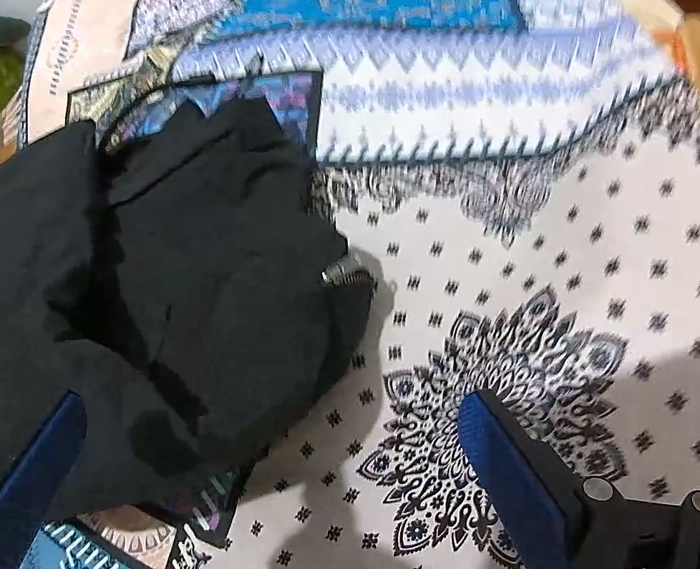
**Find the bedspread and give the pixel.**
(569, 264)

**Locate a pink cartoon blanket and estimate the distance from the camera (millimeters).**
no pink cartoon blanket visible

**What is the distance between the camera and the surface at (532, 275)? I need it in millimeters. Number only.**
161

